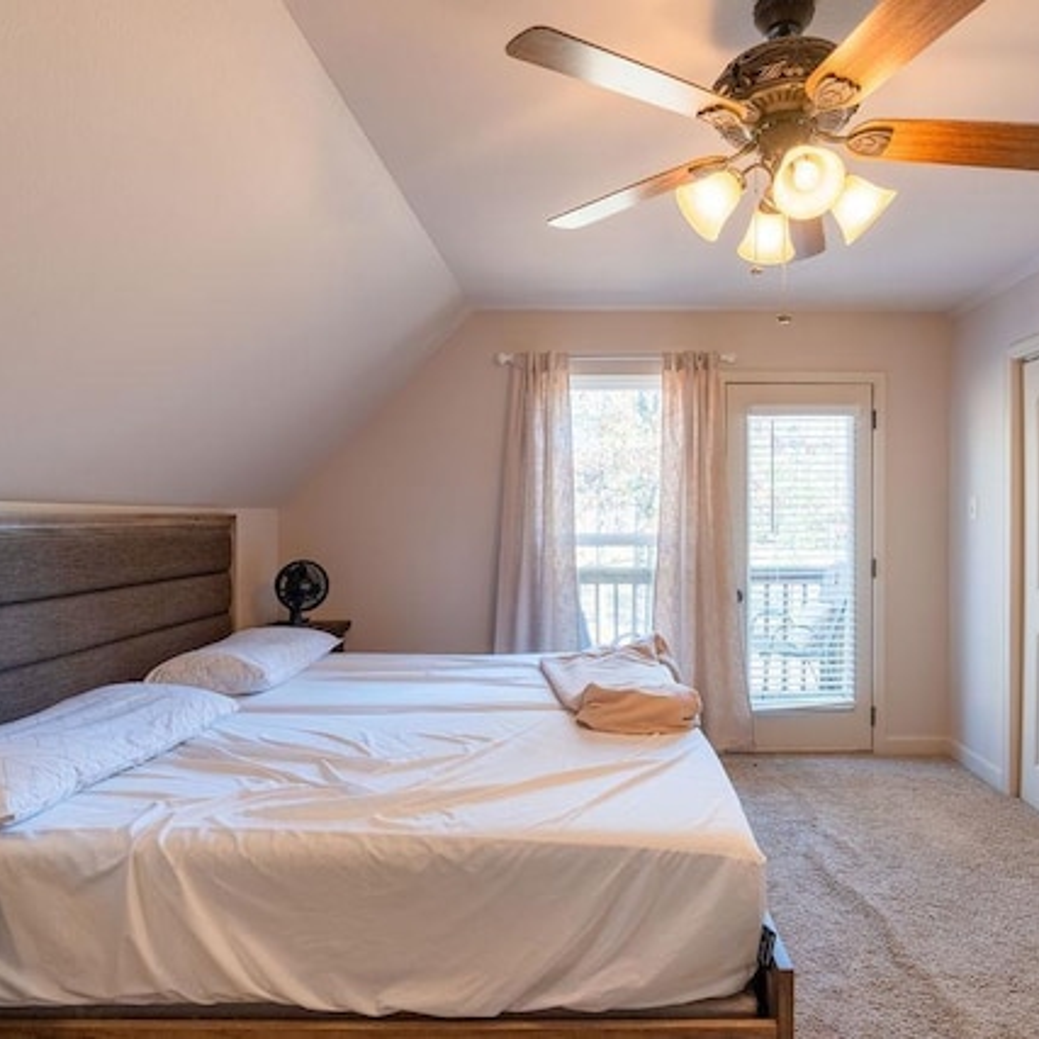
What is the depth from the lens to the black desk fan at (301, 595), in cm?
351.6
